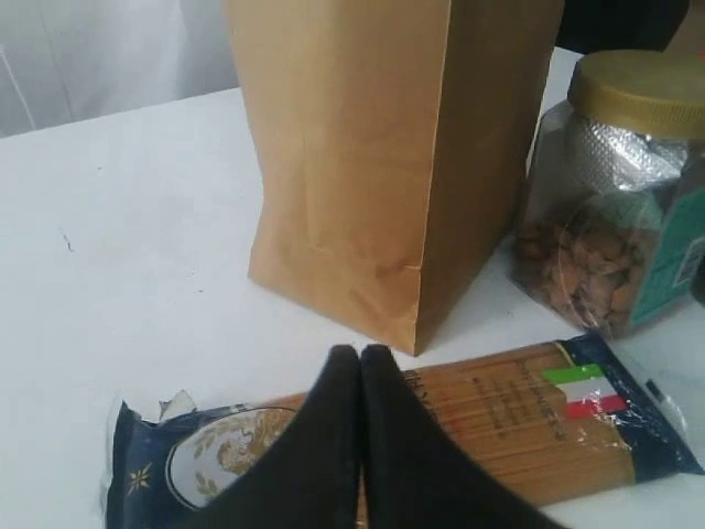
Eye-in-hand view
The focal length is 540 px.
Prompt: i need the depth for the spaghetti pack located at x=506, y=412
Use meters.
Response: 0.282 m

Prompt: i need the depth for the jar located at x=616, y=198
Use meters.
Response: 0.315 m

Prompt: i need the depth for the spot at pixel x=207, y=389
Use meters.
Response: 0.325 m

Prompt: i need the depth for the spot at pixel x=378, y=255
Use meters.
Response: 0.316 m

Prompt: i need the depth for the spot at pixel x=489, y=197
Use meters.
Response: 0.368 m

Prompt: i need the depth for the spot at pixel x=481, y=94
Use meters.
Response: 0.289 m

